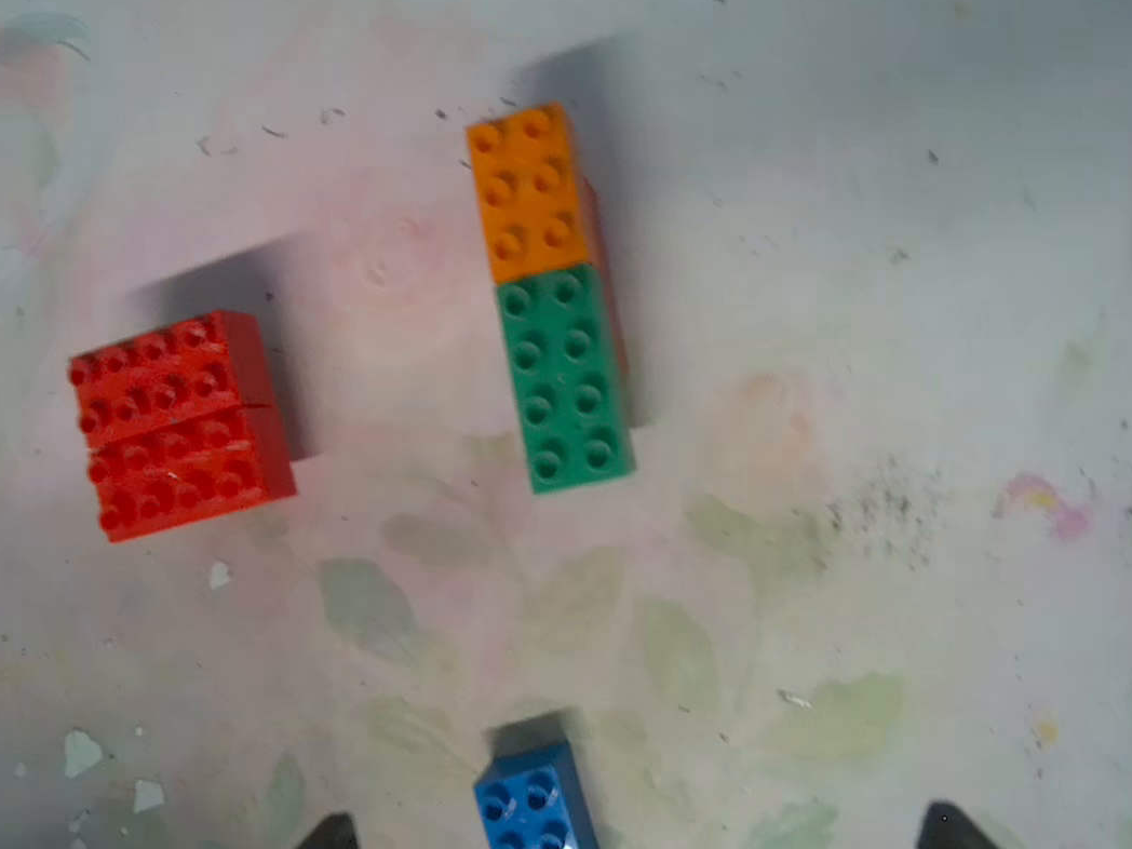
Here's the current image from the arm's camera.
the green brick at x=555, y=307 width across (inches) = 1.4
the green brick at x=555, y=307 depth value (inches) = 9.1
